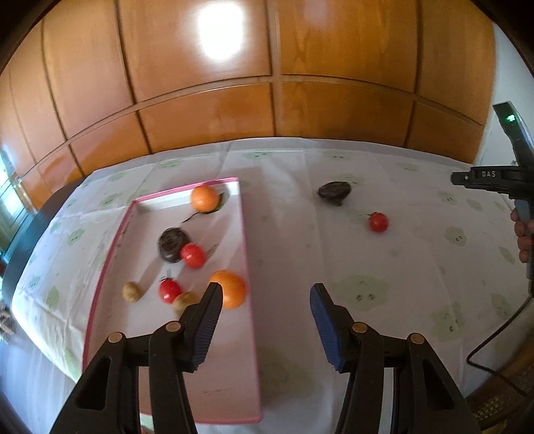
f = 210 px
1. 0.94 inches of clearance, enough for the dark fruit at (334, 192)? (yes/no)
no
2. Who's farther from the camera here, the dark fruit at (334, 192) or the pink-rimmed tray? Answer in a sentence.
Measured from the camera, the farther of the dark fruit at (334, 192) and the pink-rimmed tray is the dark fruit.
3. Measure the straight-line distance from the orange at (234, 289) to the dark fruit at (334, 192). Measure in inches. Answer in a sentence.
The actual distance between the orange at (234, 289) and the dark fruit at (334, 192) is close to 7.6 inches.
